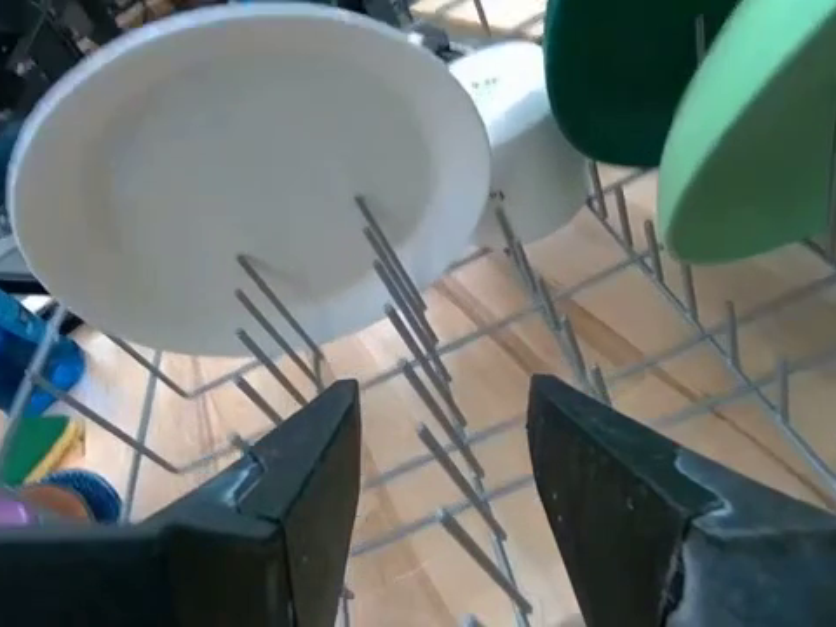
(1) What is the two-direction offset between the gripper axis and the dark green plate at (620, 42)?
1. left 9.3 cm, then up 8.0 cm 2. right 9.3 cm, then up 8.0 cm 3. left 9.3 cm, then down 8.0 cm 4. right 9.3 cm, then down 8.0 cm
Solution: 2. right 9.3 cm, then up 8.0 cm
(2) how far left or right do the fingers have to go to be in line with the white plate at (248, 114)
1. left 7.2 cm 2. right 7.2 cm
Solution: 1. left 7.2 cm
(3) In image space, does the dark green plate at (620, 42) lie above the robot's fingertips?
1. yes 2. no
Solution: 1. yes
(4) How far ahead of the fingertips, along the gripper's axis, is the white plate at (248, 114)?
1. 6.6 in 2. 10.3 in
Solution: 1. 6.6 in
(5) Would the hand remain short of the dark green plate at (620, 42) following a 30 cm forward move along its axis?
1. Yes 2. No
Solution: 2. No
